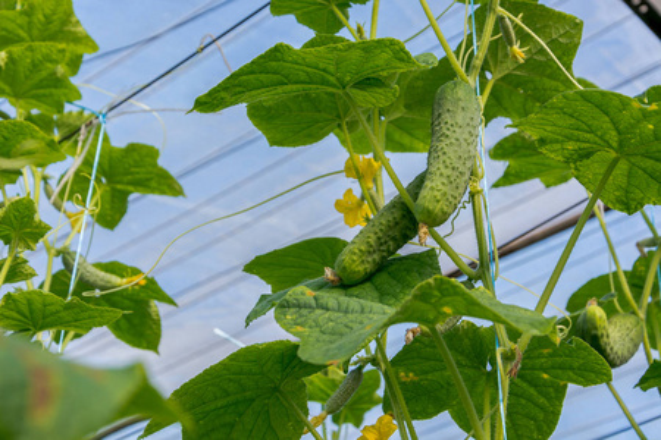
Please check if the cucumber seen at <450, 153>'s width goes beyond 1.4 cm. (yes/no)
yes
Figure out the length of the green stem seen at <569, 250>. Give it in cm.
Measured end to end, the green stem seen at <569, 250> is approximately 15 cm.
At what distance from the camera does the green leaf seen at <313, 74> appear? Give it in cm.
The distance from the camera to the green leaf seen at <313, 74> is 87 cm.
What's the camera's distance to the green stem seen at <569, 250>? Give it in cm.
In this image, the depth of the green stem seen at <569, 250> is roughly 86 cm.
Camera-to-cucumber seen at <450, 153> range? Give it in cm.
In this image, the depth of the cucumber seen at <450, 153> is roughly 81 cm.
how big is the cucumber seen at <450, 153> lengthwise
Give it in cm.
The physical length of the cucumber seen at <450, 153> comes to roughly 10 cm.
